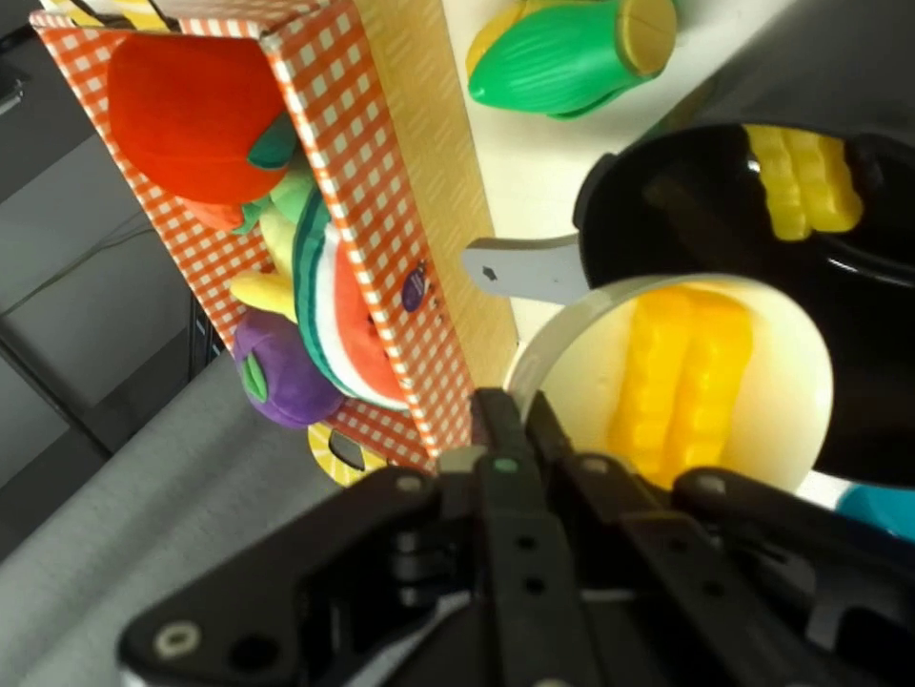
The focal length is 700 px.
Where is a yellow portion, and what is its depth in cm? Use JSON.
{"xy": [683, 382], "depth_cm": 18.2}
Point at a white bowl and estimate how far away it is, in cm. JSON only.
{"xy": [793, 382], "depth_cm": 17.3}
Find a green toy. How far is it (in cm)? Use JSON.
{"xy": [559, 59], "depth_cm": 22.2}
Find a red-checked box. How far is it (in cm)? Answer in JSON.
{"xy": [359, 176], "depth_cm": 26.9}
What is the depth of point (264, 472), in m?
1.447
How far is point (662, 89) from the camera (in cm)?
25.0
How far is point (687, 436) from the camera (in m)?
0.182
